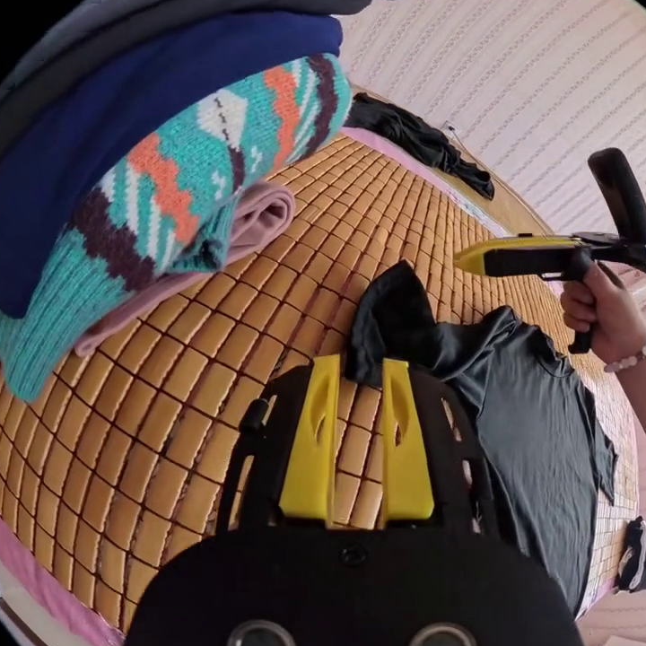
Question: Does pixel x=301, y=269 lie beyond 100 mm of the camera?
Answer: yes

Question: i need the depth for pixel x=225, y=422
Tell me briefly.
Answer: Pixel x=225, y=422 lies at roughly 161 mm from the camera.

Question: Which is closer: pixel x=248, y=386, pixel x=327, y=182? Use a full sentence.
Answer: Between pixel x=327, y=182 and pixel x=248, y=386, the nearer to the camera turns out to be pixel x=248, y=386.

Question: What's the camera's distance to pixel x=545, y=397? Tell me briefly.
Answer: The picture puts pixel x=545, y=397 at a depth of 313 mm.

